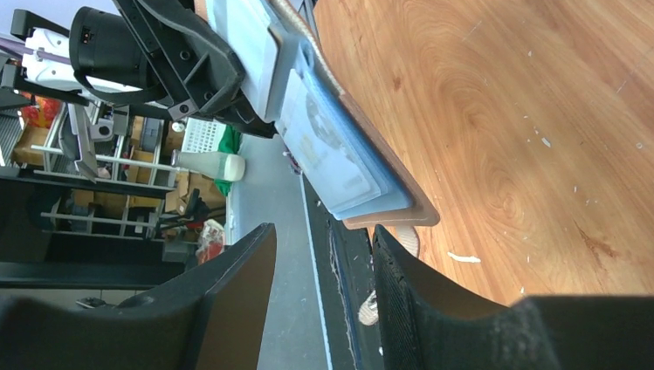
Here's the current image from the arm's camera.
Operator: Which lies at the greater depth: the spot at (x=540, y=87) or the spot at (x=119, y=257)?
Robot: The spot at (x=119, y=257) is further away.
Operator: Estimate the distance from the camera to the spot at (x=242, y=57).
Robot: Looks like 180 millimetres.
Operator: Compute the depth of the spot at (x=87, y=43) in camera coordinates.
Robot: The camera is 301 millimetres from the spot at (x=87, y=43).
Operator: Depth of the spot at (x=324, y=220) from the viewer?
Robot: I'd estimate 509 millimetres.
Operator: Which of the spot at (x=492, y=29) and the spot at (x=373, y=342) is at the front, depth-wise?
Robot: The spot at (x=492, y=29) is the nearer one.
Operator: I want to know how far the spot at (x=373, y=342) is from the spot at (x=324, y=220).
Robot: Just about 178 millimetres.
